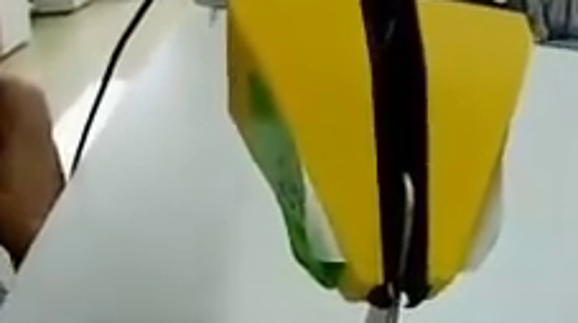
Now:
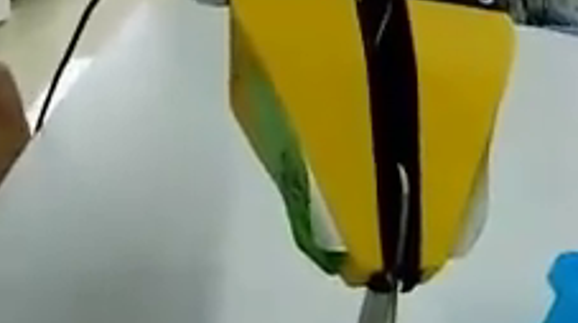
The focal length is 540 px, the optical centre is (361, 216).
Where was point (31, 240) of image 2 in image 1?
[79, 286]
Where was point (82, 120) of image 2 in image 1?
[122, 157]
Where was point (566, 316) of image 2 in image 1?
out of view
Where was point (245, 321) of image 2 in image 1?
out of view
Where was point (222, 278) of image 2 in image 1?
out of view
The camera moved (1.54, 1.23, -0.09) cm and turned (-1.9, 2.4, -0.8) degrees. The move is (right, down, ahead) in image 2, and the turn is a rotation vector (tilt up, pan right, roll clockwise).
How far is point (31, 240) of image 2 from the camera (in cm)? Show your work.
Same point in image 1: (79, 286)
Lens distortion: too large to triangulate
Depth ≈ 22.3 cm
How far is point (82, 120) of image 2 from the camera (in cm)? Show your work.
Same point in image 1: (122, 157)
Lens distortion: too large to triangulate
Depth ≈ 32.1 cm
